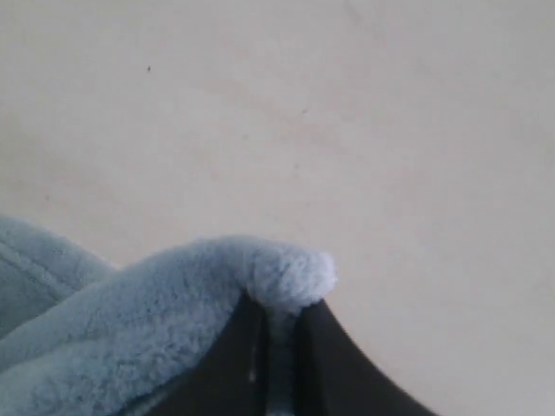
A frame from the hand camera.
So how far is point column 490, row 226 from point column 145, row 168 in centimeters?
23.9
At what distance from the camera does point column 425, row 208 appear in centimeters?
32.4
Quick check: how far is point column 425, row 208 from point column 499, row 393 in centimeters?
13.4
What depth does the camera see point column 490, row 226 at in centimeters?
33.4
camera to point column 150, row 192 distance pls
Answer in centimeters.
28.6
